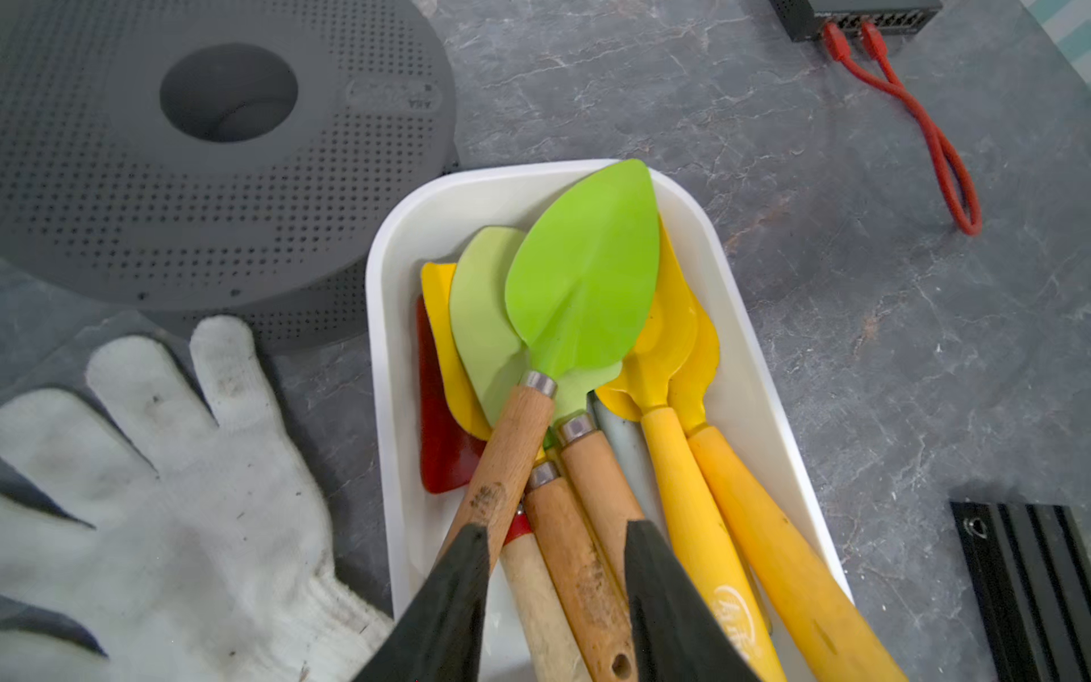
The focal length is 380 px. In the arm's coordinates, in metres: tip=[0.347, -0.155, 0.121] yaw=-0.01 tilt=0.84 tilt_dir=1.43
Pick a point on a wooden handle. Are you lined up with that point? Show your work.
Wooden handle: pixel (842, 649)
Spot straight below the gripper: (525, 520)
Gap right in the image ~ 0.107 m
Gap up in the image ~ -0.036 m
Image right, in the arm's axes = (cos(yaw), sin(yaw)) = (cos(-0.01), sin(-0.01)) = (1.000, -0.010)
Image up, in the arm's axes = (-sin(yaw), cos(yaw)) = (0.010, 1.000)
Move = gap right * image right + gap up * image up = 0.107 * (1.000, -0.010) + (-0.036) * (0.010, 1.000) = (0.107, -0.037) m
Goal = tip + move = (0.347, -0.155) + (0.107, -0.037) = (0.454, -0.192) m
Length of the move = sqrt(0.107**2 + (-0.037)**2) = 0.113 m
Lined up (within 0.02 m)? 0.113 >= 0.02, so no
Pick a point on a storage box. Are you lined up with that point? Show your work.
Storage box: pixel (429, 225)
Spot straight below the gripper: (525, 520)
Gap right in the image ~ -0.049 m
Gap up in the image ~ 0.117 m
Image right, in the arm's axes = (cos(yaw), sin(yaw)) = (cos(-0.01), sin(-0.01)) = (1.000, -0.010)
Image up, in the arm's axes = (-sin(yaw), cos(yaw)) = (0.010, 1.000)
Move = gap right * image right + gap up * image up = -0.049 * (1.000, -0.010) + 0.117 * (0.010, 1.000) = (-0.048, 0.117) m
Goal = tip + move = (0.347, -0.155) + (-0.048, 0.117) = (0.299, -0.038) m
Length of the move = sqrt((-0.048)**2 + 0.117**2) = 0.126 m
Lined up (within 0.02 m)? 0.126 >= 0.02, so no
